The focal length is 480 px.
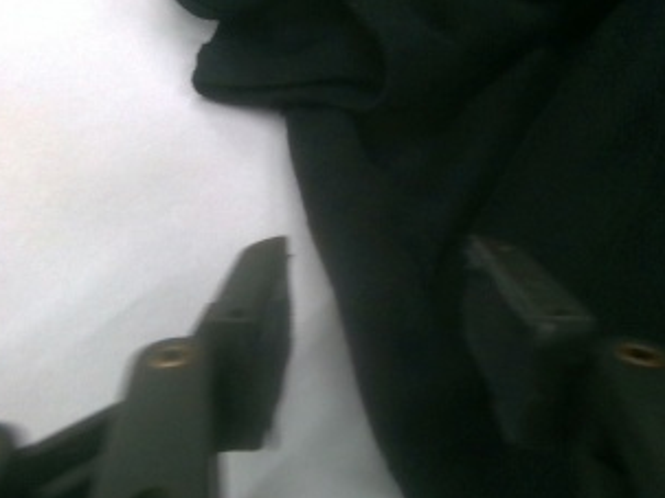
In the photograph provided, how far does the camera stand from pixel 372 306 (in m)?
0.110

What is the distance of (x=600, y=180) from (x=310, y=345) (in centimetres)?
10.4

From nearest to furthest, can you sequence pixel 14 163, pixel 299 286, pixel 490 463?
pixel 490 463 < pixel 299 286 < pixel 14 163

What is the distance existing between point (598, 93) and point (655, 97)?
0.022 meters

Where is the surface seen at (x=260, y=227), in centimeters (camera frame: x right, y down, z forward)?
(-2.2, -0.7, 14.5)

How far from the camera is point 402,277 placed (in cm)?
11.5

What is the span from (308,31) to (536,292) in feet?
0.399

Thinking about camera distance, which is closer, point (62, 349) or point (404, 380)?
point (404, 380)

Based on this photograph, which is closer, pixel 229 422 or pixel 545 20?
pixel 229 422

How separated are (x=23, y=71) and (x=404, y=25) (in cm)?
13.7

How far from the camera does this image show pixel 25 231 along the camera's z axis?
14.1 centimetres

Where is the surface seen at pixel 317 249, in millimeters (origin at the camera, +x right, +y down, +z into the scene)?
(-4, 0, 128)

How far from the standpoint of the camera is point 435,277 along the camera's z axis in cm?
12.4

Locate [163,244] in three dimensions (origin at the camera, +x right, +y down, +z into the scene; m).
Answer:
(-0.050, -0.001, 0.141)

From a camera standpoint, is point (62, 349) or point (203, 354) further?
point (62, 349)

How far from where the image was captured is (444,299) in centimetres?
12.0

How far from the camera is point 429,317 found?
0.112m

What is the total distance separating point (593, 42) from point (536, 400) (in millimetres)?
155

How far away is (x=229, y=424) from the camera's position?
0.243 ft

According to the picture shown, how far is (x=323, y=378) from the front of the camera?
11.1 cm

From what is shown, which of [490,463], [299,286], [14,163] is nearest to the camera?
[490,463]

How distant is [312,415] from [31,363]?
7.4 cm

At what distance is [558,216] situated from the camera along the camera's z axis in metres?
0.138
